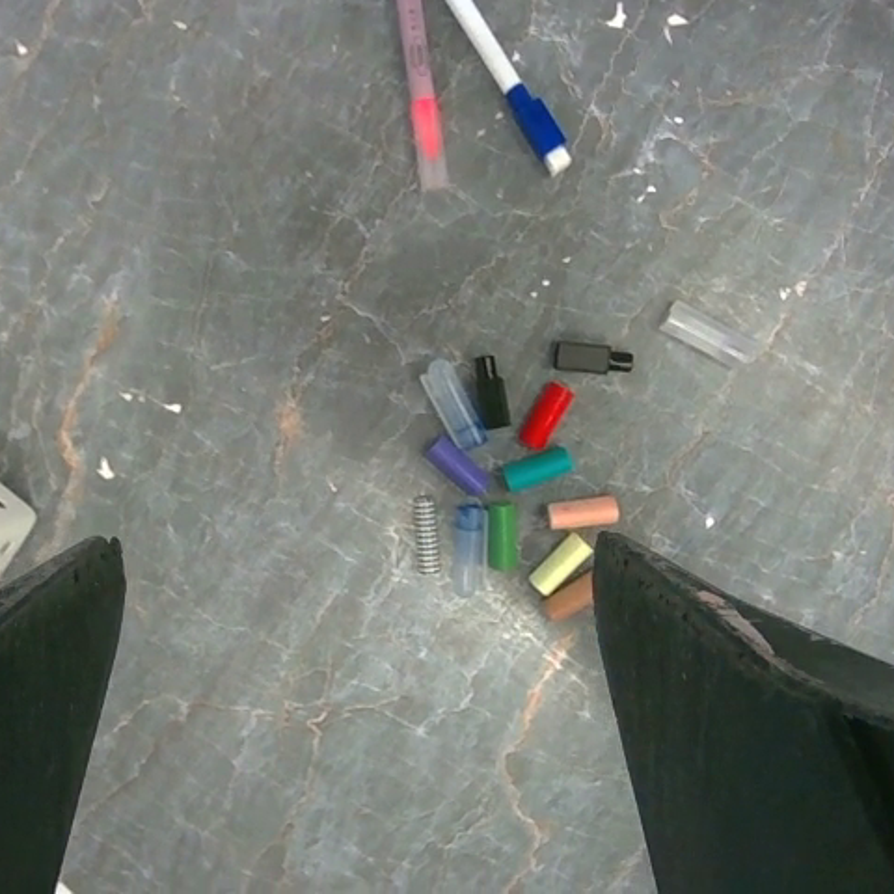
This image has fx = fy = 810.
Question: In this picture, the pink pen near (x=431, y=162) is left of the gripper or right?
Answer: From what I can see, right.

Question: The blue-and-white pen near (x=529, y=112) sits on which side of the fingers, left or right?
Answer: Pretty sure it's right.

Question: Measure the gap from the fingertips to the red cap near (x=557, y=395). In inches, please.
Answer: Estimated at 9.2 in.

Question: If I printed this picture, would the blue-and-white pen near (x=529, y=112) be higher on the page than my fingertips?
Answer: Yes.

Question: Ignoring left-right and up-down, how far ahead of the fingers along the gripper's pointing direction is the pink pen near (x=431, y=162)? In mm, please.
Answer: About 246 mm, forward only.

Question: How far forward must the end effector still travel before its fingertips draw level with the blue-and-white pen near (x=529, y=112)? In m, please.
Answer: The blue-and-white pen near (x=529, y=112): 0.253 m.

